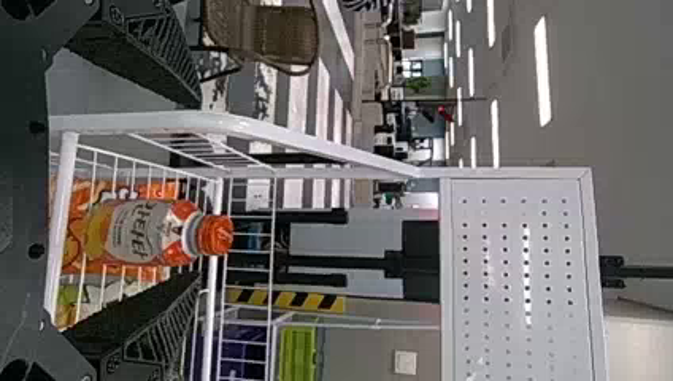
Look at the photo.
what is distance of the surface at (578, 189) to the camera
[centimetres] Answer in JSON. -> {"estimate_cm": 48.1}
